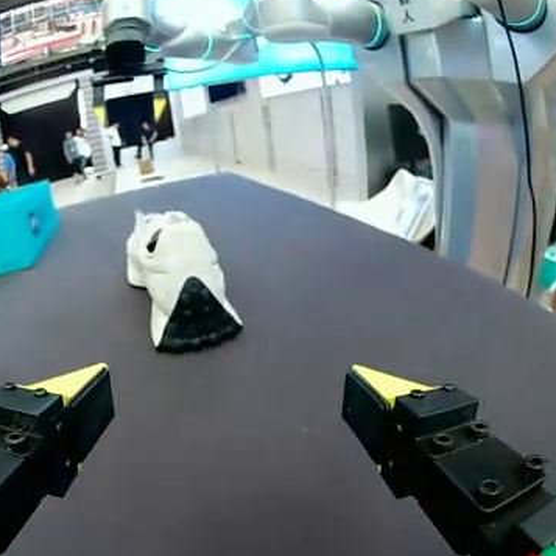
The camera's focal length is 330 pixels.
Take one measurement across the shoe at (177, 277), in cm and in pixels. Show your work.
Real size ≈ 7.6 cm
Edge pixels: (146, 289), (219, 262)
Size in pixels = √((219 − 146)² + (289 − 262)²) = 78 px
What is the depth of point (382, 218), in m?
1.583
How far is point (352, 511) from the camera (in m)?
0.140
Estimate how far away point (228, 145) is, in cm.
572.8
